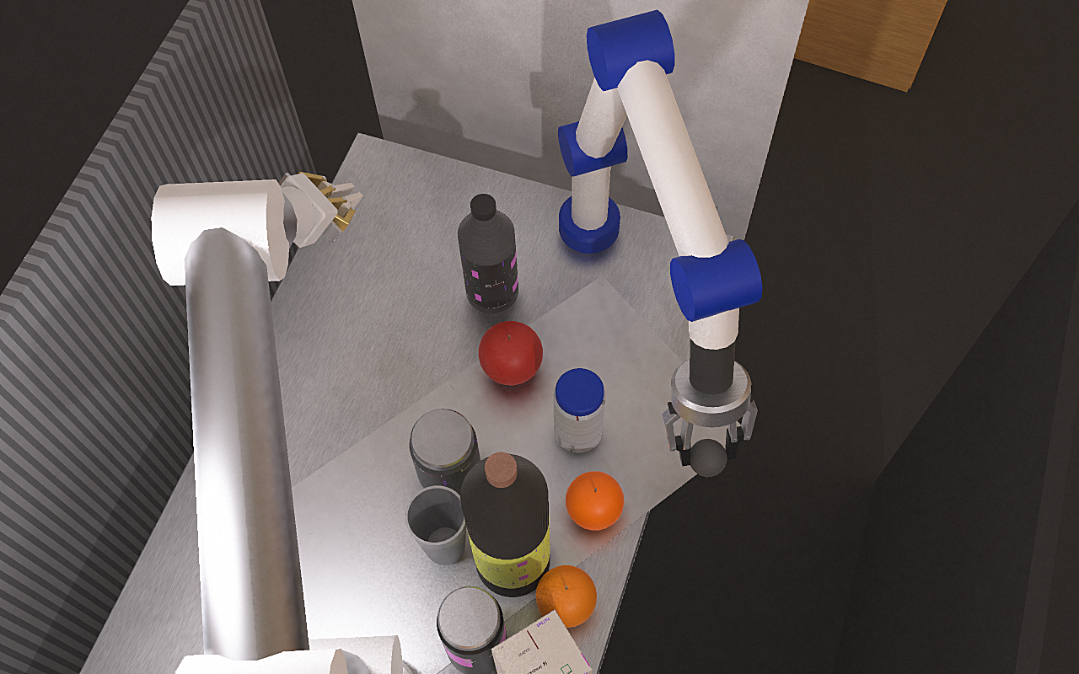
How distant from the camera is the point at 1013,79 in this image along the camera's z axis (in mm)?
2510

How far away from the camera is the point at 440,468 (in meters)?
1.28

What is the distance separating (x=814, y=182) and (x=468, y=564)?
4.542ft

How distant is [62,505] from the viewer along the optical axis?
4.426ft

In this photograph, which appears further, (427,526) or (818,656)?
(818,656)

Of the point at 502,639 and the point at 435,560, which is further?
the point at 435,560

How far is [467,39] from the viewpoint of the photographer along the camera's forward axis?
58.80 inches

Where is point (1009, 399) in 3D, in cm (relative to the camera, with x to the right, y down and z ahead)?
(54.3, 7.3, 130.8)

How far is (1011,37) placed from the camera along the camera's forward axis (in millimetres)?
2565

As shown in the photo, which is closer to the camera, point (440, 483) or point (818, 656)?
point (440, 483)

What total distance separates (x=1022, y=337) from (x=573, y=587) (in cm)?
60.3

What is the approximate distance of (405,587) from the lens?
1.32 meters

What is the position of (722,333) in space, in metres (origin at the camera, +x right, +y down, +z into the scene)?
(0.178, -0.004, 1.100)

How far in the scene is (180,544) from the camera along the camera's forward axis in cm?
135.4

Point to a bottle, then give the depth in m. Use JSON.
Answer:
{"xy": [488, 256], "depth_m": 1.363}

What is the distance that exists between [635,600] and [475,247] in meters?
0.89

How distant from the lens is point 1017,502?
115.4 cm

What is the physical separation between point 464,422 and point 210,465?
434mm
